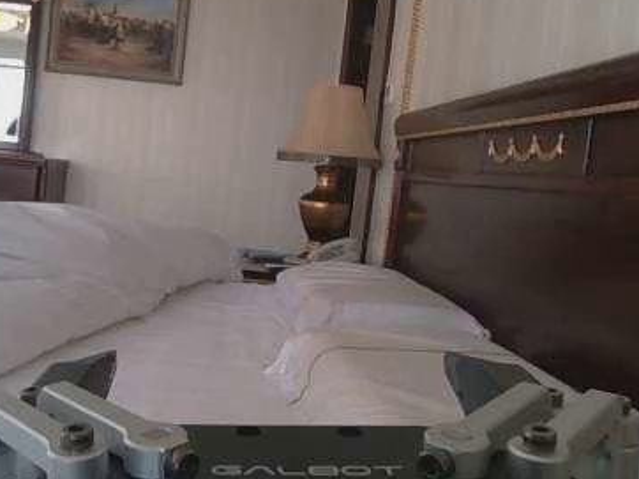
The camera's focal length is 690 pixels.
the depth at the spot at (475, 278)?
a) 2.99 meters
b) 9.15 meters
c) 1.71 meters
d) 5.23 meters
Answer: c
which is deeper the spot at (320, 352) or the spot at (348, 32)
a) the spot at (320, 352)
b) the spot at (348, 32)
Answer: b
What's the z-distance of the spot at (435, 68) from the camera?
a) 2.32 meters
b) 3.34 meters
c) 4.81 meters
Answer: a
